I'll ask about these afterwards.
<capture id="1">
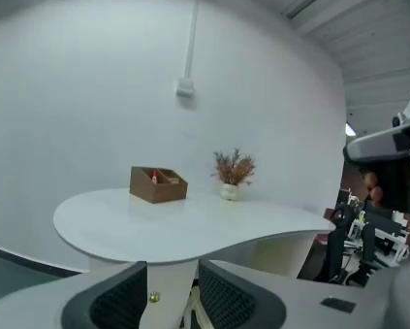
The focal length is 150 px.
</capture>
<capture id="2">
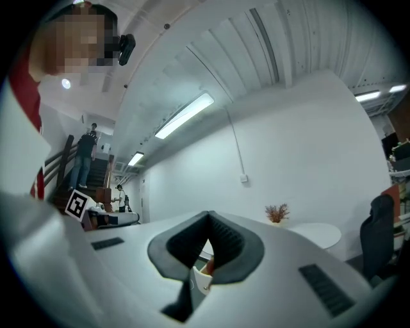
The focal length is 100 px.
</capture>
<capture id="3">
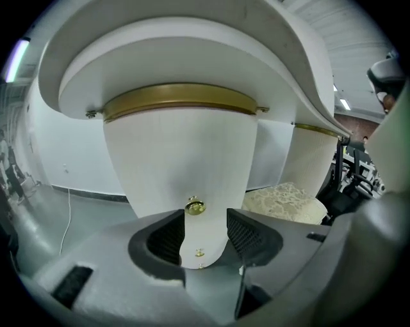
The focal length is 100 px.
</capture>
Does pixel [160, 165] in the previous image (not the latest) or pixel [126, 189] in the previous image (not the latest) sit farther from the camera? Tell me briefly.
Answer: Pixel [126, 189] in the previous image (not the latest), I'd say.
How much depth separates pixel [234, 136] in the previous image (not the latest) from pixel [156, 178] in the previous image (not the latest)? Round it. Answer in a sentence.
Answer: That's about 52 inches.
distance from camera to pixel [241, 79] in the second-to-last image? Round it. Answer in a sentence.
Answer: The depth is 44 inches.
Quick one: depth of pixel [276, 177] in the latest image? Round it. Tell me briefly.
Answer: Roughly 31 inches from the viewpoint.
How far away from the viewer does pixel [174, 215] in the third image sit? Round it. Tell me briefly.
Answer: Roughly 3 inches from the viewpoint.
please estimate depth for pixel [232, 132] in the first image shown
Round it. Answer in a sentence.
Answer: I'd estimate 38 inches.
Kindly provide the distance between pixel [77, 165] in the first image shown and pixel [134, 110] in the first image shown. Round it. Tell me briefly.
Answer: Somewhere around 18 inches.
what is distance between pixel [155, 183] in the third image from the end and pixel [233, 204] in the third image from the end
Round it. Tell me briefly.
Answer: Around 16 inches, point to point.
